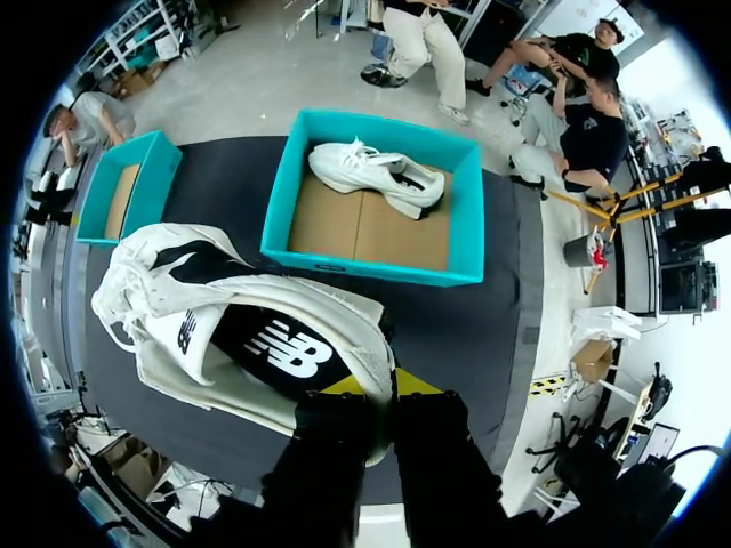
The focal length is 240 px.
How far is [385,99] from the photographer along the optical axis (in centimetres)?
137.7

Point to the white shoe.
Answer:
[230,313]

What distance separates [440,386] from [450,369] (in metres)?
0.047

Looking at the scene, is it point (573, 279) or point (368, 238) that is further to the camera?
point (573, 279)

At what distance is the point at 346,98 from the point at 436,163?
135.2cm

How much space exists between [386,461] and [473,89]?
2515 millimetres

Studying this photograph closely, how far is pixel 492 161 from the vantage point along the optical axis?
4.839 ft

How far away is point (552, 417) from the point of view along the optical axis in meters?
1.446

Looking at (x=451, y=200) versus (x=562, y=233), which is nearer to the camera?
(x=451, y=200)

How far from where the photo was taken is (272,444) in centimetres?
43.6

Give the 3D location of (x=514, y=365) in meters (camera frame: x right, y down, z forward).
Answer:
(0.355, 0.230, 0.552)

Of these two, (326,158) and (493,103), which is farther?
(493,103)

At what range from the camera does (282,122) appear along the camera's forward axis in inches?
48.65

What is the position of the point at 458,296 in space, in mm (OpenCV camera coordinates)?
(172, 35, 532)

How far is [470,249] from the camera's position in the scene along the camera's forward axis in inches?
17.22

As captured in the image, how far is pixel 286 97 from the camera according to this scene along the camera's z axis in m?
1.247

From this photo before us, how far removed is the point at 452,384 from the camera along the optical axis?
1.699ft

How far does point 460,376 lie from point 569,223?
1912 millimetres
